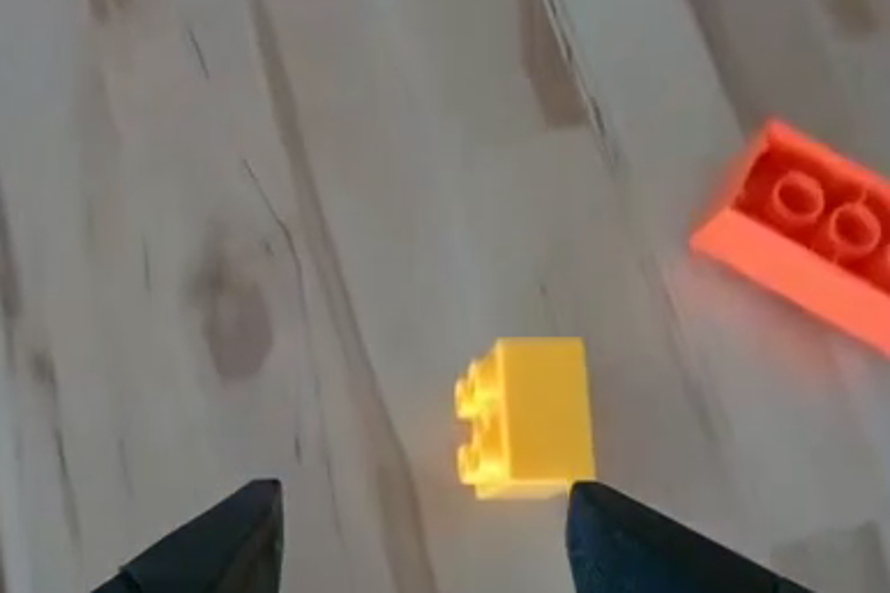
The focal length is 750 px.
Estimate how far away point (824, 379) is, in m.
0.200
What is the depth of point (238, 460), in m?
0.184
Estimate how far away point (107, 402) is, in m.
0.185
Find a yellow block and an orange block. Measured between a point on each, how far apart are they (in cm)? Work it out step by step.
Yellow block: at (526, 455), depth ≈ 15.6 cm
Orange block: at (817, 229), depth ≈ 18.8 cm
Gap across the image ≈ 9.7 cm
Depth gap = 18.8 - 15.6 = 3.2 cm
Total distance = sqrt(gap across the image^2 + depth gap^2) = sqrt(9.7^2 + 3.2^2) = 10.2 cm
